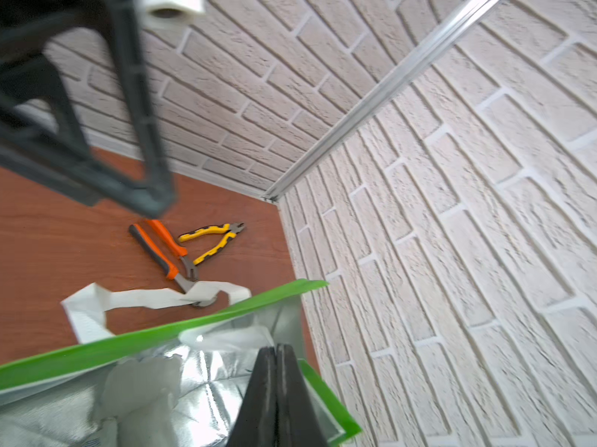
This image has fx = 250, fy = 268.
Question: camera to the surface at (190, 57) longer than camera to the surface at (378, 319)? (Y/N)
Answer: N.

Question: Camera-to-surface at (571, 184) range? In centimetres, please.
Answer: Its depth is about 39.6 cm.

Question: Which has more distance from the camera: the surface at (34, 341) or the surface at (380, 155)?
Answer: The surface at (380, 155), by depth.

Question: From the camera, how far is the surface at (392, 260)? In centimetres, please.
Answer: The camera is 54.5 cm from the surface at (392, 260).

